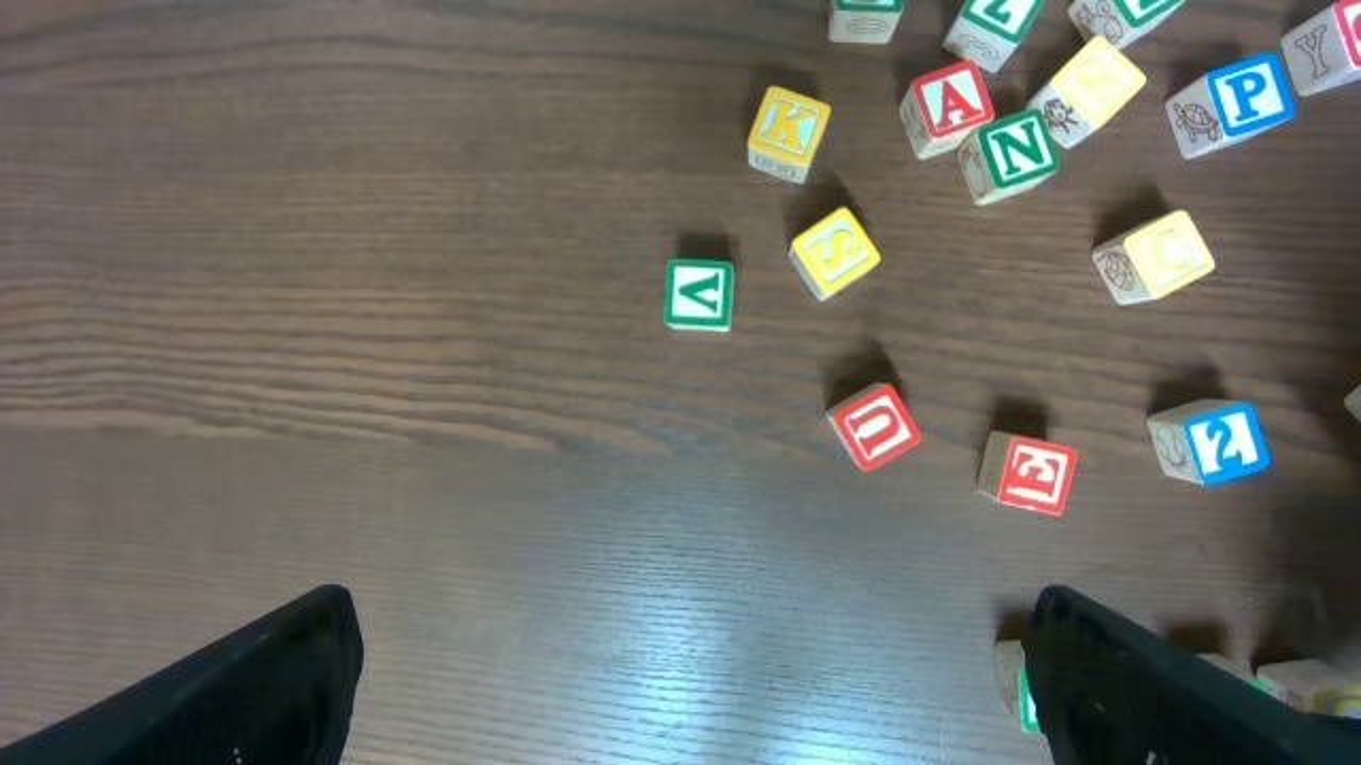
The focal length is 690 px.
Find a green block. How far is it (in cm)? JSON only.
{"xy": [696, 277], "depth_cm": 31.8}
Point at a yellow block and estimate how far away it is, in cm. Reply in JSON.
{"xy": [1098, 81], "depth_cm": 30.0}
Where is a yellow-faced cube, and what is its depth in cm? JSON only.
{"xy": [834, 253], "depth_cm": 31.2}
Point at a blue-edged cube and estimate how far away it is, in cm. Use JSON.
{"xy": [1206, 434], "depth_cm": 29.8}
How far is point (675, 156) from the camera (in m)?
0.35
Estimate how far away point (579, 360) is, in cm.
35.5
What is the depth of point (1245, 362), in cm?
32.5
